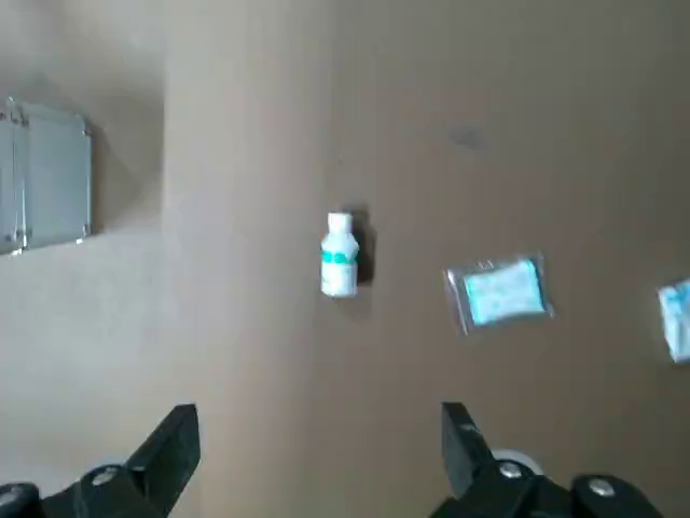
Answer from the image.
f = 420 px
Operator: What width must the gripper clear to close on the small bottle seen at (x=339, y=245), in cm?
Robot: 4.2 centimetres
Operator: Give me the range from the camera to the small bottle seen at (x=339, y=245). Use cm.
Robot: 50.2 centimetres
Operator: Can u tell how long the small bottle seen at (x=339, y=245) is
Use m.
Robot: 0.102 metres
